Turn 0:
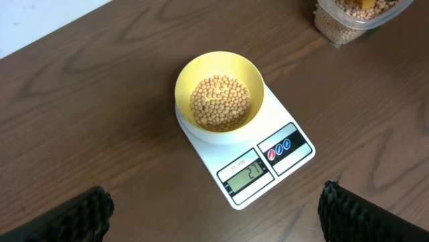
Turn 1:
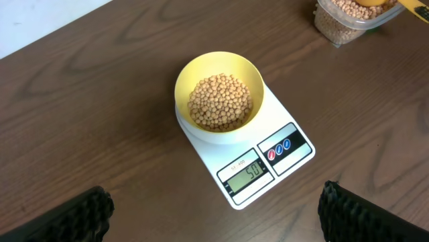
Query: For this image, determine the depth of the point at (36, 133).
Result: 36.5 cm
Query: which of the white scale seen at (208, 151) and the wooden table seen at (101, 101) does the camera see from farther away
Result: the wooden table
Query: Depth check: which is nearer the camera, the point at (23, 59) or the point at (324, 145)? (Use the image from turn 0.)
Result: the point at (324, 145)
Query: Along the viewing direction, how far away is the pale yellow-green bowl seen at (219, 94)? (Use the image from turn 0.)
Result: 32.6 cm
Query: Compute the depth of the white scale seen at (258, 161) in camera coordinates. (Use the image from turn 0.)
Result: 32.2 cm
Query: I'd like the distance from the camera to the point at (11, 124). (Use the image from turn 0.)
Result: 37.2 cm
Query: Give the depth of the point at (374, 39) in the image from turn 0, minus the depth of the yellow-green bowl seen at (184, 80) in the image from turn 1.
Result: 10.1 cm
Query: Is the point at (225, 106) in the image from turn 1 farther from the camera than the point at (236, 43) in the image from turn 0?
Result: no
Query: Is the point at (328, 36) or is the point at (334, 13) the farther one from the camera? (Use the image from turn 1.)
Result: the point at (328, 36)
